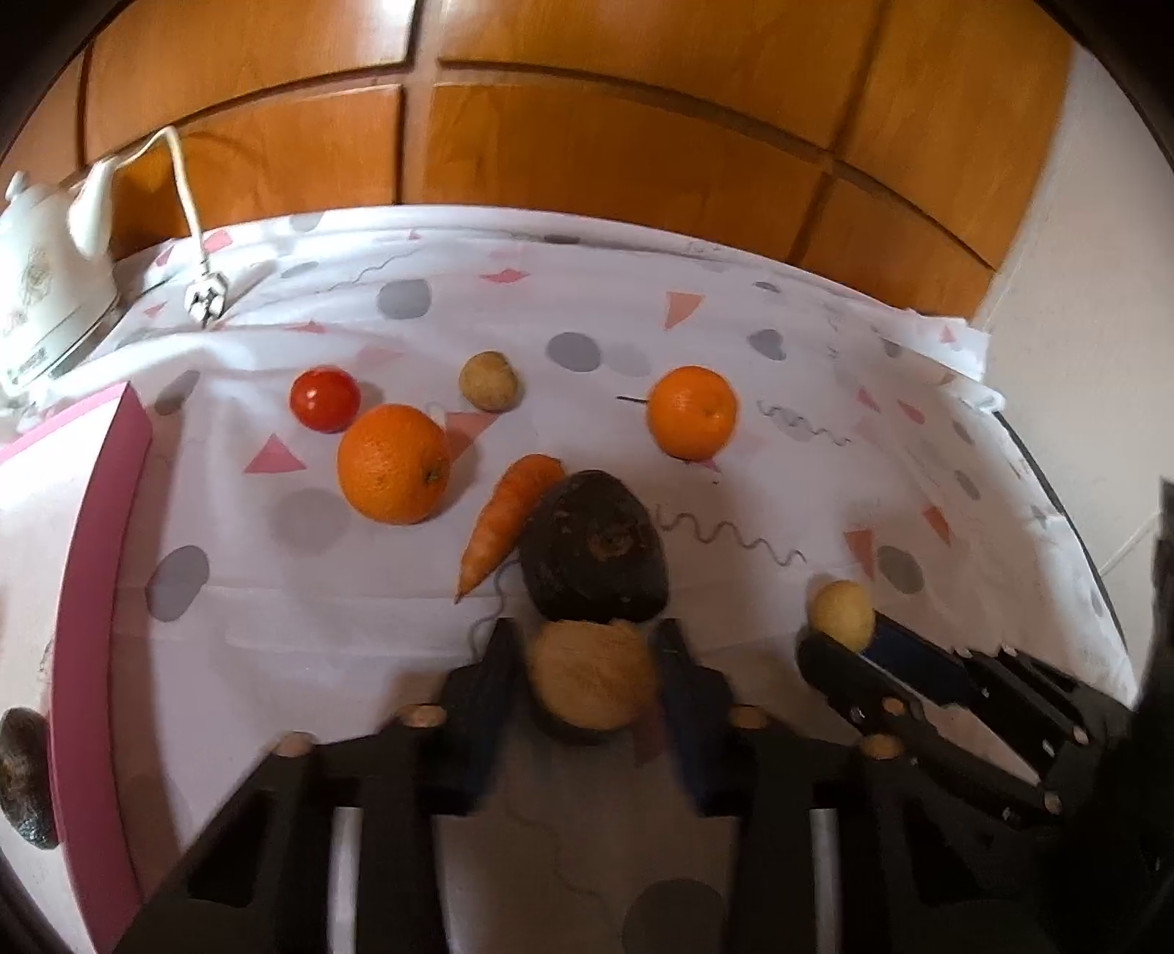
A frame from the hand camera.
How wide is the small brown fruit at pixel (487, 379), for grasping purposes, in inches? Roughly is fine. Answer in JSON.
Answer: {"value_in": 1}
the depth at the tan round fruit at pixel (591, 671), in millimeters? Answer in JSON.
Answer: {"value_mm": 103}
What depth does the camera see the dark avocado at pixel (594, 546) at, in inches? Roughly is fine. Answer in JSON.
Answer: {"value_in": 5}
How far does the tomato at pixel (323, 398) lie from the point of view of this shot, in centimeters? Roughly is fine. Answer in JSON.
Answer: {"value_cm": 15}
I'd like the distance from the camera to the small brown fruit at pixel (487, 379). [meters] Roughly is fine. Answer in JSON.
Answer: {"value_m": 0.18}
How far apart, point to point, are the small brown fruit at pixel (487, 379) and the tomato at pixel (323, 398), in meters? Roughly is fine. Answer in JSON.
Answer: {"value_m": 0.07}
